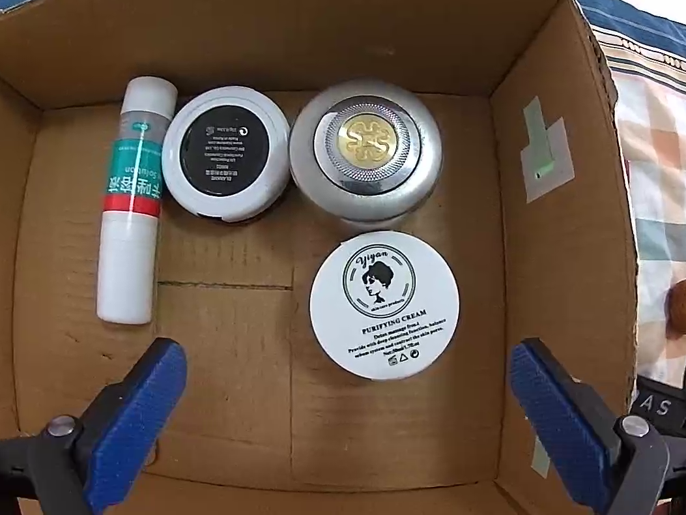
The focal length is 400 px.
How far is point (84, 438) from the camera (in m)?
0.063
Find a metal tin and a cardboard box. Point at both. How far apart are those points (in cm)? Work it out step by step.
Metal tin: at (366, 141), depth: about 17.0 cm
Cardboard box: at (308, 494), depth: about 18.9 cm
Offset across the image: about 19.1 cm
Depth offset = 18.9 - 17.0 = 1.9 cm
Total distance = sqrt(offset across the image^2 + depth offset^2) = sqrt(19.1^2 + 1.9^2) = 19.2 cm
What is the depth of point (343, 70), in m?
0.214
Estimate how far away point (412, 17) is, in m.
0.171
